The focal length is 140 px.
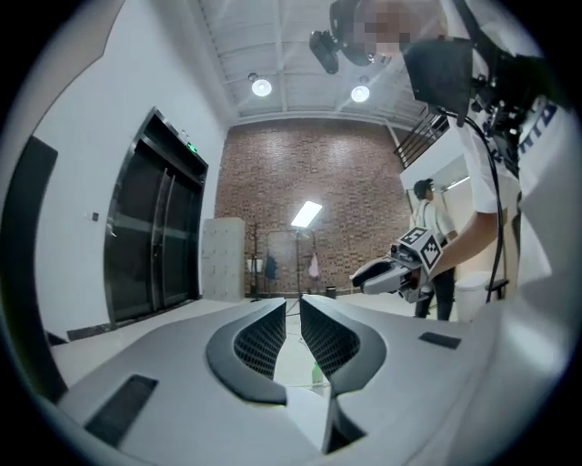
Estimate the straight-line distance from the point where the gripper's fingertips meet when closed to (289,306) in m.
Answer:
2.682

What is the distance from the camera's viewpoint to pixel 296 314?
2018 mm

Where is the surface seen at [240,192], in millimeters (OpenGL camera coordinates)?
(-1368, 999, -3447)

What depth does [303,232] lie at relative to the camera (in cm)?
317.4

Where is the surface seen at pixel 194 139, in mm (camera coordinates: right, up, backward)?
(-2229, 2060, -2394)

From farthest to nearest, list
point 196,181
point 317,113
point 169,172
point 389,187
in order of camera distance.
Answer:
point 317,113 → point 389,187 → point 196,181 → point 169,172

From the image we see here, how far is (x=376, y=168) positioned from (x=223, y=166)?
452.2 centimetres

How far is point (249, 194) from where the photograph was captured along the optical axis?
11.227 feet

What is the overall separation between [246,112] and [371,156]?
454.9cm

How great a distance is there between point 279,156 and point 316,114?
2.160 m

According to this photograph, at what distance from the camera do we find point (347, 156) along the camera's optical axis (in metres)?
3.529

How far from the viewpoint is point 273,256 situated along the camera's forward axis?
3.119 m

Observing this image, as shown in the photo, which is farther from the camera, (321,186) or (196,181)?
(321,186)

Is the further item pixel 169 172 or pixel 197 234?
pixel 197 234

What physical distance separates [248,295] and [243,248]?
44.25 inches

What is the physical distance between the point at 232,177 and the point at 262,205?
4.175 ft

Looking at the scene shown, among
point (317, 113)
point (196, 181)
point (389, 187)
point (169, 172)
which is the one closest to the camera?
point (169, 172)

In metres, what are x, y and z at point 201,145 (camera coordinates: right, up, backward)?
(-2.213, 2.076, -2.677)

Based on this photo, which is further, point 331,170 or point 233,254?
point 331,170

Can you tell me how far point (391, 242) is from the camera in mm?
3043

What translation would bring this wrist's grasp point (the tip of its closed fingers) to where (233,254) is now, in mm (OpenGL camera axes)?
(-1261, -465, -2658)

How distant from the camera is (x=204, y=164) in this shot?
283.5 centimetres

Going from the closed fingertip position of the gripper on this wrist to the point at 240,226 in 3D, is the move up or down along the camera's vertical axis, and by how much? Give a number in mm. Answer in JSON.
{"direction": "up", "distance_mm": 143}

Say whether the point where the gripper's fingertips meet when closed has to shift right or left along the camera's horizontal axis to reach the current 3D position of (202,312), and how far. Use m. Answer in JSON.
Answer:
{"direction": "left", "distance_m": 1.565}

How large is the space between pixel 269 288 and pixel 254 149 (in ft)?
12.694

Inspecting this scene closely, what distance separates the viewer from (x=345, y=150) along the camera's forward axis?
3567 mm

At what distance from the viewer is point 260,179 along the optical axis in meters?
3.486
